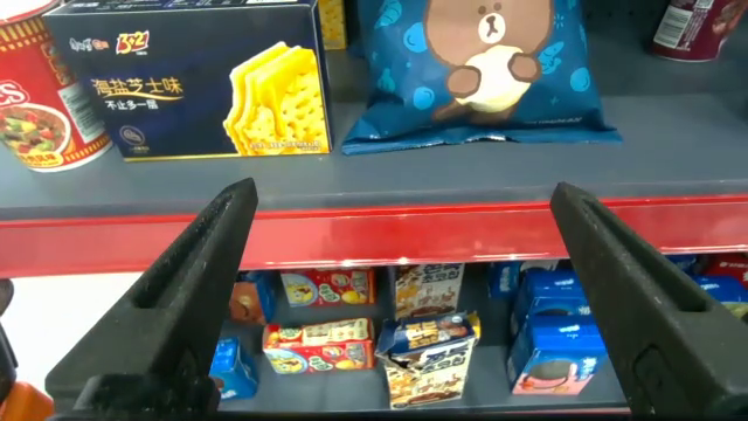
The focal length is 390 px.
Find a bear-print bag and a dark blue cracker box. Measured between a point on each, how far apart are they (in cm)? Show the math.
Bear-print bag: pixel (482, 77), depth ≈ 25.8 cm
Dark blue cracker box: pixel (199, 70), depth ≈ 24.8 cm
Offset in the image plane ≈ 18.5 cm
Depth offset = 25.8 - 24.8 = 1.0 cm
Straight-line distance = sqrt(offset in the image plane^2 + depth offset^2) = sqrt(18.5^2 + 1.0^2) = 18.5 cm
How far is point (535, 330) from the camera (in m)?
0.500
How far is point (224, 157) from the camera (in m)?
0.296
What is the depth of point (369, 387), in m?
0.576
